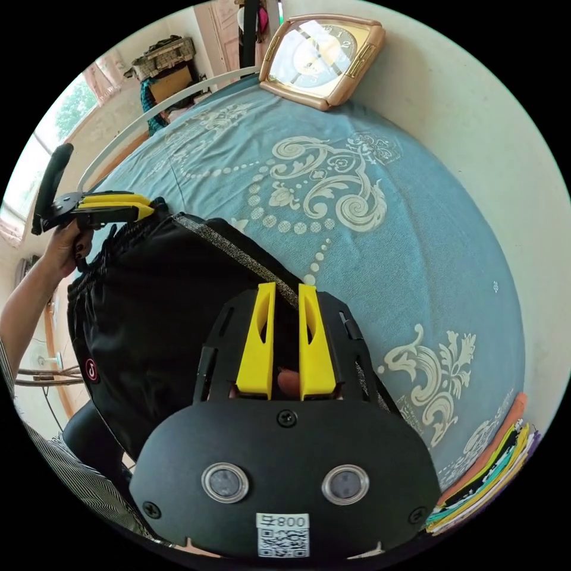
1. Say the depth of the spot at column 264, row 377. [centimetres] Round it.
6cm
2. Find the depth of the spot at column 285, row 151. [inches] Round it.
9in
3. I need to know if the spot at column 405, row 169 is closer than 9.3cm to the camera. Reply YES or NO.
NO
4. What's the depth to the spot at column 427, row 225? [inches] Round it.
7in
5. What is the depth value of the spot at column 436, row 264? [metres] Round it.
0.17m
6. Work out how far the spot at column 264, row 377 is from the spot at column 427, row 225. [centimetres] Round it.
28cm
